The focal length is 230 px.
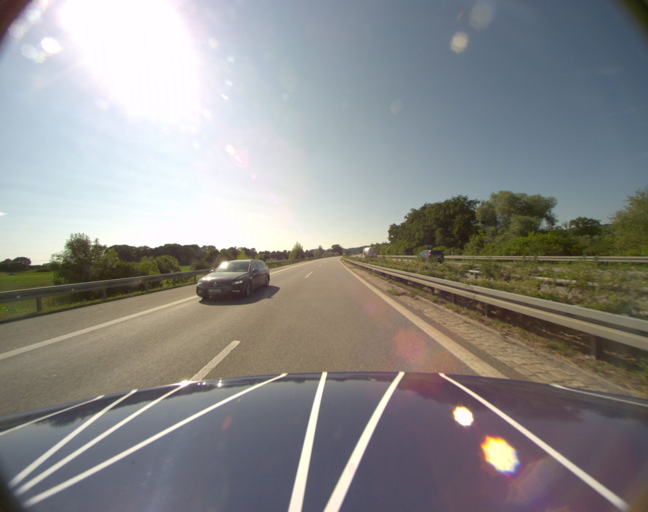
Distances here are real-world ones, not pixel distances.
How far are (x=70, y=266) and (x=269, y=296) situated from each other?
35.2 meters

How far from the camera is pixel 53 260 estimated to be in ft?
90.6

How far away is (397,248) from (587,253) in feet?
136

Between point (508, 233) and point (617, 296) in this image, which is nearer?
point (617, 296)

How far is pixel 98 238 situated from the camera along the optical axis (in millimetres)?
30032

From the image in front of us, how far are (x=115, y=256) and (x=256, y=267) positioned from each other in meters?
36.2

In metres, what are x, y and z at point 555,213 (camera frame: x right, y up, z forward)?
(44.87, 8.84, 44.43)

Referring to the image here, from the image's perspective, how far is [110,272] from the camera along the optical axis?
3007 cm

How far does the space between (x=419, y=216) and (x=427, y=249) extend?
22481mm

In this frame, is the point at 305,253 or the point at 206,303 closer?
the point at 206,303

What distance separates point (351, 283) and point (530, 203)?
49.4m

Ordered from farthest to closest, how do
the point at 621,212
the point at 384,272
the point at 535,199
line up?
1. the point at 535,199
2. the point at 621,212
3. the point at 384,272

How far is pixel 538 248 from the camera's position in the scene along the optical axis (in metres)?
21.7

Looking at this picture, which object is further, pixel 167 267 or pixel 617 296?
pixel 167 267

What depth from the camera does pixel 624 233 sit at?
2425 centimetres

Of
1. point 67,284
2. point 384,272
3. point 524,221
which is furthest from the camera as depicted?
point 524,221

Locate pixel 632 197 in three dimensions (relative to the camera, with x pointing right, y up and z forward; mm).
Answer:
(29310, 5794, 21691)

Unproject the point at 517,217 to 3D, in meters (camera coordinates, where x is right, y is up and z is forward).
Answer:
(32.99, 7.08, 39.06)

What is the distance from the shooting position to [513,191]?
4653 cm

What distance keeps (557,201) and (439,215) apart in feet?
68.7

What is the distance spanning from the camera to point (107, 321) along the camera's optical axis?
631 cm

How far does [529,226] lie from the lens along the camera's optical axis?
3825 centimetres

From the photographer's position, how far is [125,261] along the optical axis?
106 feet
